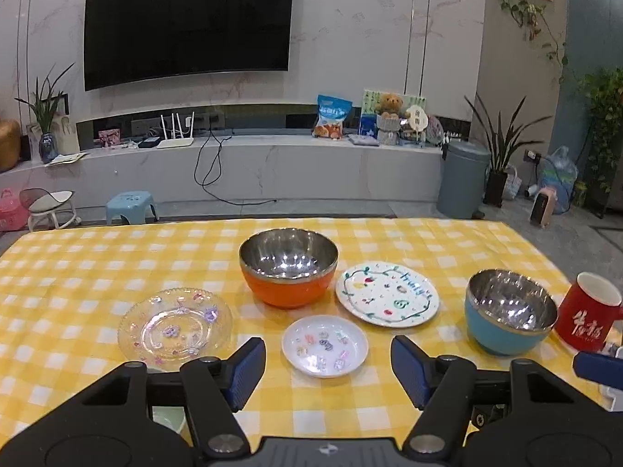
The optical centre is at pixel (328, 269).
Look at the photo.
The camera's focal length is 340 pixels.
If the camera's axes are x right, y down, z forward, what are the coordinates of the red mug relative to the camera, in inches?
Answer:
(13.5, 2.2, 13.5)
